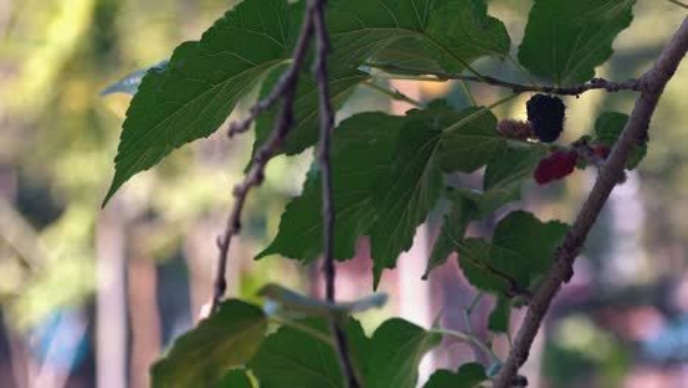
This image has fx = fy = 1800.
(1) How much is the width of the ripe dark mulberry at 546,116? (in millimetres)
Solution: 15 mm
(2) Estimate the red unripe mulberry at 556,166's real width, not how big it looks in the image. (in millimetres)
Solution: 10 mm
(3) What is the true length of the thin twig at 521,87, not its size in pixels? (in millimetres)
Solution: 108 mm
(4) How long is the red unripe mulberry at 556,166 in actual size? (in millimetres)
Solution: 20 mm
